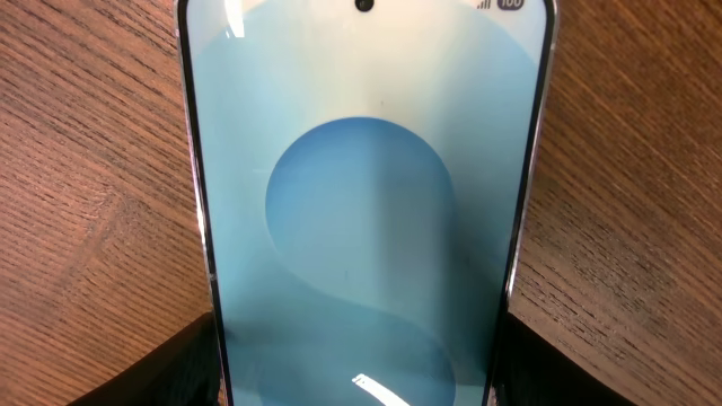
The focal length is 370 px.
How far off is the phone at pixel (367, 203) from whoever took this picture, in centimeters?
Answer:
7.7 centimeters
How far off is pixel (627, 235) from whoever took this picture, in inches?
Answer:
3.6 inches
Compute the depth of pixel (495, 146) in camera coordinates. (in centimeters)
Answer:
7.4 centimeters
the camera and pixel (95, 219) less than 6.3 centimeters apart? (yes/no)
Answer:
no
